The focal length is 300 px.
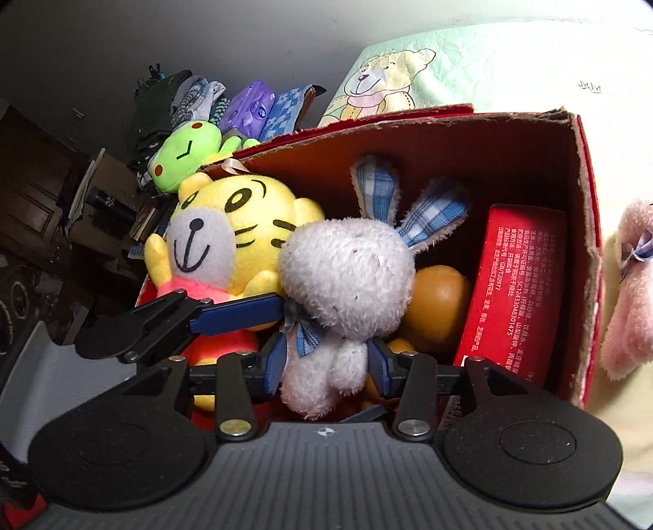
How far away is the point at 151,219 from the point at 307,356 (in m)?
0.733

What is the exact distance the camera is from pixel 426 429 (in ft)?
0.181

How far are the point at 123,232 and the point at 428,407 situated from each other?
1178 mm

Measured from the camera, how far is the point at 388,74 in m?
0.382

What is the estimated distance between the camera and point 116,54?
0.615 metres

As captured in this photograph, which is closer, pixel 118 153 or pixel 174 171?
pixel 174 171

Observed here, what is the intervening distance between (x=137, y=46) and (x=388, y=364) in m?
1.015

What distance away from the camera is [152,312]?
159 millimetres

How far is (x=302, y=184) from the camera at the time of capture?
22.2 cm

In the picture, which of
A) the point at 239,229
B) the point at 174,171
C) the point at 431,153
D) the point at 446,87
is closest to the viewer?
the point at 431,153

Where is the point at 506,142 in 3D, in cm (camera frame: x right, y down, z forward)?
(8.4, -5.8, 11.8)

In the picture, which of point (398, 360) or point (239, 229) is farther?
point (239, 229)

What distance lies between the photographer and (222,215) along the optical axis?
195mm

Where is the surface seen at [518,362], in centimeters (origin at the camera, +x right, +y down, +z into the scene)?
(8.1, 4.1, 10.6)

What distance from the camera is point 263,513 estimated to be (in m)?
0.034

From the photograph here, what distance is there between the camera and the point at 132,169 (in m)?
0.621

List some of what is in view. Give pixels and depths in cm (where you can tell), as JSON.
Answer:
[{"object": "red cardboard box", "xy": [587, 212]}, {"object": "orange ball", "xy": [436, 305], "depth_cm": 16.5}, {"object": "green frog plush", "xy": [187, 155], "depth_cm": 41.7}, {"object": "yellow tiger plush", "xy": [228, 236], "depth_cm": 19.1}, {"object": "red pack", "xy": [518, 285], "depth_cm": 12.0}, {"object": "pink-white plush", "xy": [628, 285]}]

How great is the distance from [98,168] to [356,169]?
1.166 meters
